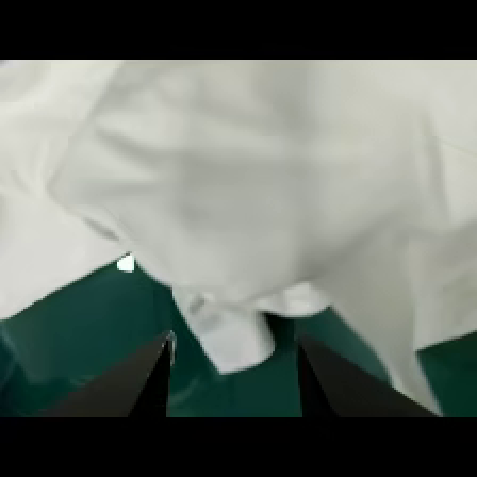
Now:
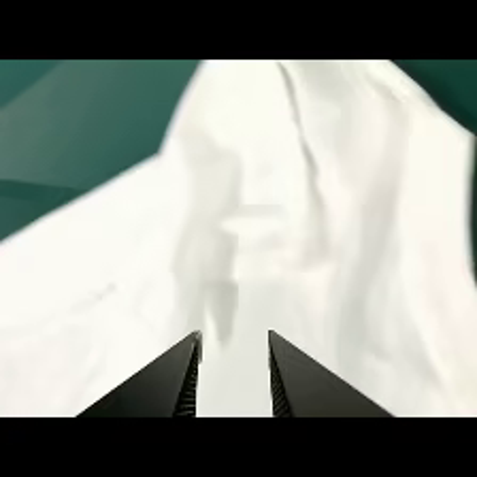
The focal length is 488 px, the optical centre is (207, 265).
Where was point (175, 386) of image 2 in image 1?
on the gripper
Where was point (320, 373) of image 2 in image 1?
on the gripper
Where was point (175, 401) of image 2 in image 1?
on the gripper
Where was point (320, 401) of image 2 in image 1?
on the gripper
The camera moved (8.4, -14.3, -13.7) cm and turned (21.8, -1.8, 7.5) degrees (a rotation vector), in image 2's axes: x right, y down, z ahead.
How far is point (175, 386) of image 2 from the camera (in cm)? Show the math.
In image 1: it moves with the camera, so can't triangulate
Depth by eye ~ 15.2 cm
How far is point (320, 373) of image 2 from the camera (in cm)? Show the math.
In image 1: it moves with the camera, so can't triangulate
Depth by eye ~ 15.2 cm
